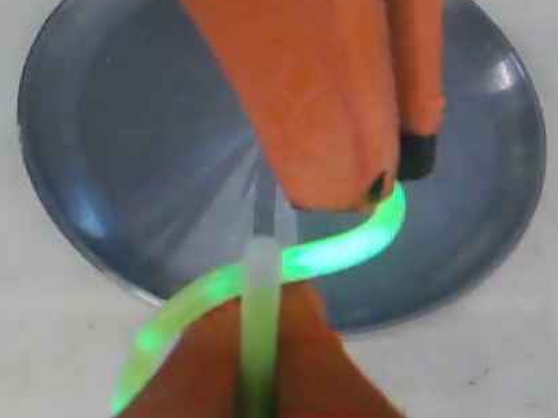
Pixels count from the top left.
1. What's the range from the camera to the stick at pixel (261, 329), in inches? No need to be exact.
4 in
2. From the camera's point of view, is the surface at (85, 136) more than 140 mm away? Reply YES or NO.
YES
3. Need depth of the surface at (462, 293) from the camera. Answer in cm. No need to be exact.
31 cm
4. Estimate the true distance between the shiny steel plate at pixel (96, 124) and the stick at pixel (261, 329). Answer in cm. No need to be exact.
27 cm
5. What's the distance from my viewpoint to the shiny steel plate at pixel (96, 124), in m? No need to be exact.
0.34 m
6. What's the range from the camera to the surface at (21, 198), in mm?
323 mm
